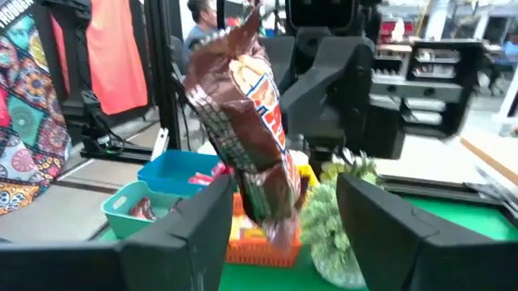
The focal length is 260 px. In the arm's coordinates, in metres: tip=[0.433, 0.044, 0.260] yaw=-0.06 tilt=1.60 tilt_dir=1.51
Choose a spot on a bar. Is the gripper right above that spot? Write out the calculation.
Bar: at (246, 121)
Spot straight below the gripper: (283, 188)
Error right in the picture ≈ -0.015 m
Error up in the picture ≈ -0.009 m, after correcting for the viewing angle (in raw pixels, the point is above the landing spot)
Picture right, in the arm's axes = (cos(yaw), sin(yaw)) = (cos(-0.06), sin(-0.06)) = (0.998, -0.060)
Picture up, in the arm's axes = (-sin(yaw), cos(yaw)) = (0.060, 0.998)
Move = error right × picture right + error up × picture up = -0.015 × (0.998, -0.060) + (-0.009) × (0.060, 0.998) = (-0.016, -0.008) m
New position = tip + move = (0.433, 0.044) + (-0.016, -0.008) = (0.417, 0.036) m
Distance to move = √((-0.016)² + (-0.008)²) = 0.018 m
Lined up (within 0.02 m)? 0.018 < 0.02, so yes
